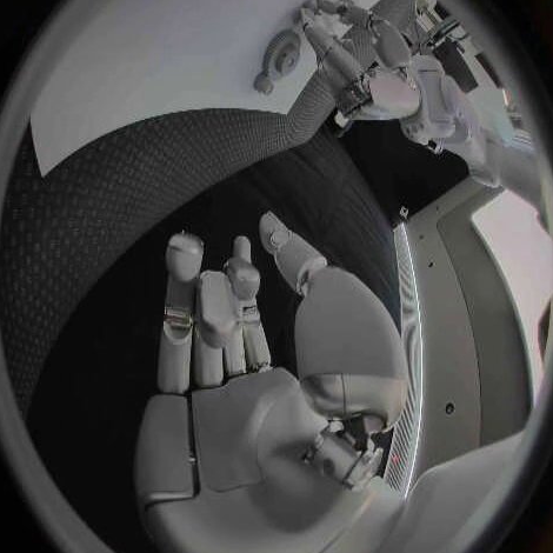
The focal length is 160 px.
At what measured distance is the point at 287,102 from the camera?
233mm

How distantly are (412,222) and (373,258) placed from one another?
133.3 cm

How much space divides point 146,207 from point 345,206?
1550 mm

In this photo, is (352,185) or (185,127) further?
(352,185)

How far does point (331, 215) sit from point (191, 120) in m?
1.22

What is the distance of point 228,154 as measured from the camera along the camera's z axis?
0.750 ft

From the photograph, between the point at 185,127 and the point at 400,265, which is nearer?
the point at 185,127

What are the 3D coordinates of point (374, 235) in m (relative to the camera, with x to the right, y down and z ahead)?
(1.132, -0.375, 1.594)

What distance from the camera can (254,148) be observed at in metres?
0.29

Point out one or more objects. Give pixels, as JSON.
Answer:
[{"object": "board", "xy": [135, 67]}]

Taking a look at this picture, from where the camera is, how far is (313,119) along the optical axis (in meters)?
0.42

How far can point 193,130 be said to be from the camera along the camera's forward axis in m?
0.13

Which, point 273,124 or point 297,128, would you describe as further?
point 297,128

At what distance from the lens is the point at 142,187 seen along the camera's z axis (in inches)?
4.76

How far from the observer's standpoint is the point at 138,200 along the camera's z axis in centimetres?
12.5

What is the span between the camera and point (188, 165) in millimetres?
166

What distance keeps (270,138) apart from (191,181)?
0.21 m

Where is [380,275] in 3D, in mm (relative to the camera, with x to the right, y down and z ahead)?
(1069, -6, 1418)
